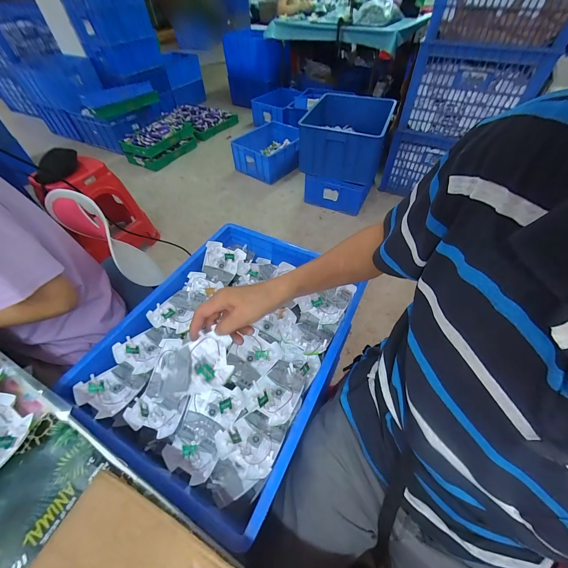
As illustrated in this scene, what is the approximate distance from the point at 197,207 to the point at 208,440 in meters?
1.656

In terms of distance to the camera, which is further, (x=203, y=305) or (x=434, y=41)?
(x=434, y=41)

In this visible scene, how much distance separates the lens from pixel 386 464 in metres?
0.374

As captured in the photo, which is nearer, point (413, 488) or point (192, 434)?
point (413, 488)

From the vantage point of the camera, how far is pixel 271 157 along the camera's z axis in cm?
180.5

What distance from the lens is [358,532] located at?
15.94 inches

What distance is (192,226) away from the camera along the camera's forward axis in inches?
68.38

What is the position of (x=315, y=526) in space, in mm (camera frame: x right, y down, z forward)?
(47, 365, 398)

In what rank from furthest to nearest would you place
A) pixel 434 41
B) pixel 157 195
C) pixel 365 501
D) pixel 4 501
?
pixel 157 195, pixel 434 41, pixel 365 501, pixel 4 501

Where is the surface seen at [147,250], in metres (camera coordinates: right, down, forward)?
(-0.769, -0.189, 1.487)

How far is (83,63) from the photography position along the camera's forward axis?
1.928m

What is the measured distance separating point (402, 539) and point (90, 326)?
68.6 centimetres

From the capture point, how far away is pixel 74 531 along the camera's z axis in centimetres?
28.4

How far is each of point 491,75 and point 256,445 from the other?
1.937m

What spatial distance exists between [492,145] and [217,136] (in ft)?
7.939

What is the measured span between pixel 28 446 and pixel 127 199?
132.2 centimetres

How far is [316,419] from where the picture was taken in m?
0.494

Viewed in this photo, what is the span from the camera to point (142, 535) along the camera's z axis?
28.0cm

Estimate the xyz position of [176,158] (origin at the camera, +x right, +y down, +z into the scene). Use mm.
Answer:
(-845, -986, 2077)

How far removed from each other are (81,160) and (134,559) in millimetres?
1559

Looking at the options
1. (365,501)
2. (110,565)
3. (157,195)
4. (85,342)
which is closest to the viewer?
(110,565)

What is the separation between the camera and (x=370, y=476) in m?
0.404
